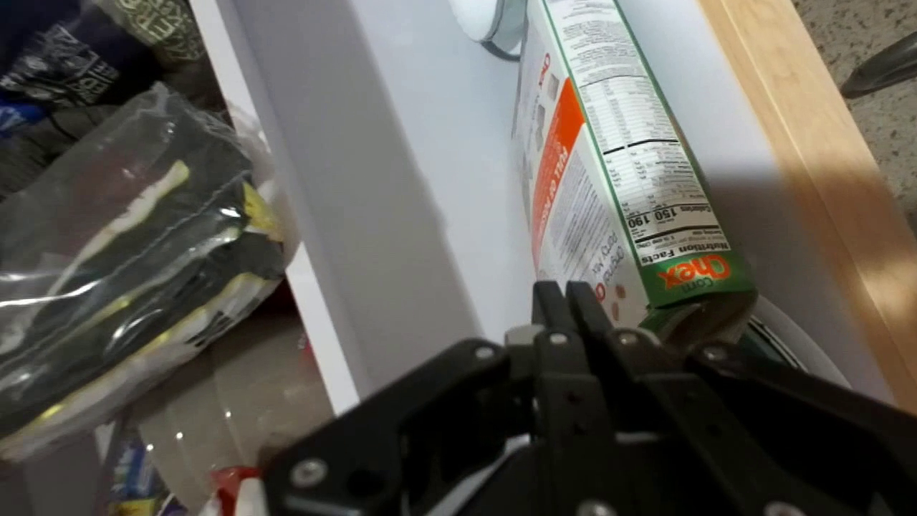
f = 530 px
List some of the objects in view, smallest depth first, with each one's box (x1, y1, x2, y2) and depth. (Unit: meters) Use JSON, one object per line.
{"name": "clear plastic bag", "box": [0, 84, 283, 461], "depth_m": 0.277}
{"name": "dark printed fabric", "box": [0, 0, 219, 138], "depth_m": 0.328}
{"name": "white round plate", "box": [754, 296, 851, 388], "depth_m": 0.330}
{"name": "black metal object", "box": [840, 32, 917, 99], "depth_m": 0.527}

